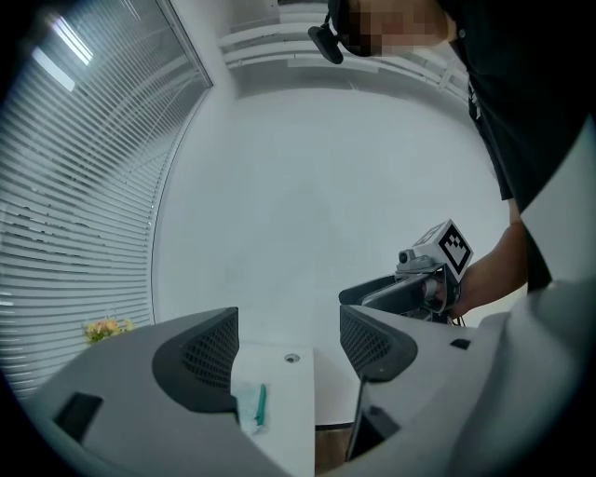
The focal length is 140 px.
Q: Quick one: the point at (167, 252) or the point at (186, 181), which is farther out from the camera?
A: The point at (186, 181) is deeper.
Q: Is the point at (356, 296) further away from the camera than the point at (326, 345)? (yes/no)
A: No.
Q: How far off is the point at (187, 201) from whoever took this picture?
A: I'd say 24.2 in.
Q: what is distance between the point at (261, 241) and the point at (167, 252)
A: About 17.7 in apart.
